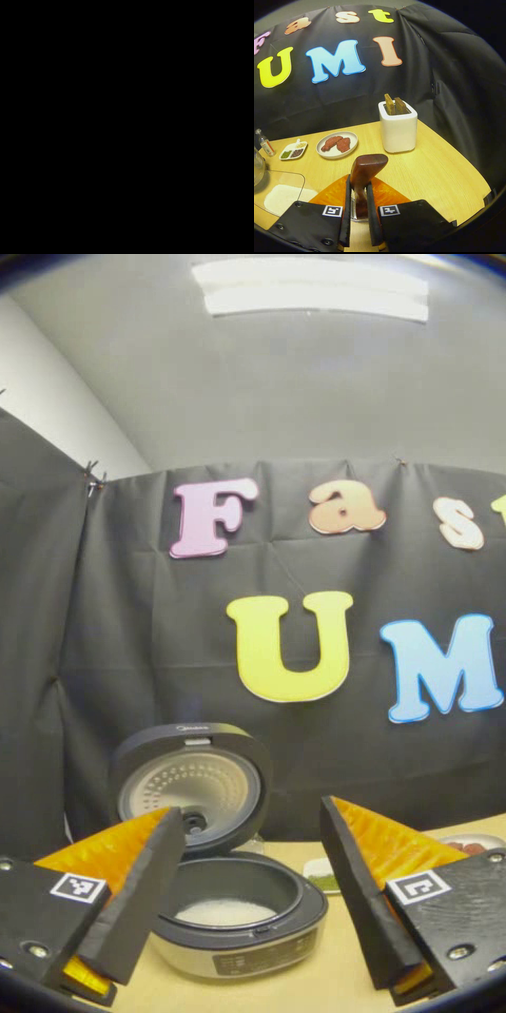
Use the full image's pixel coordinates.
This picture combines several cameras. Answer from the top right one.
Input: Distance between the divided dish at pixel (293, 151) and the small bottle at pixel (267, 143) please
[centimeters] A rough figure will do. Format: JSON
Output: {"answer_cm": 19}
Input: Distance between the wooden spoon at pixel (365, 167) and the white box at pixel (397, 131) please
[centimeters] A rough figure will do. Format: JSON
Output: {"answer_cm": 30}
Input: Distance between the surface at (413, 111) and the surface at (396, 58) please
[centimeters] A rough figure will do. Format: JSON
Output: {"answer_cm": 63}
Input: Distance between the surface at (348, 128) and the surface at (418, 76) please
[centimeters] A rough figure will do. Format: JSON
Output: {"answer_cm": 71}
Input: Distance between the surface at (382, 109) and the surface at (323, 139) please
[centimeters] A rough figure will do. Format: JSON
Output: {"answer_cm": 36}
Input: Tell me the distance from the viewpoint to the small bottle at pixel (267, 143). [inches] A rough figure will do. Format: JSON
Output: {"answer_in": 15}
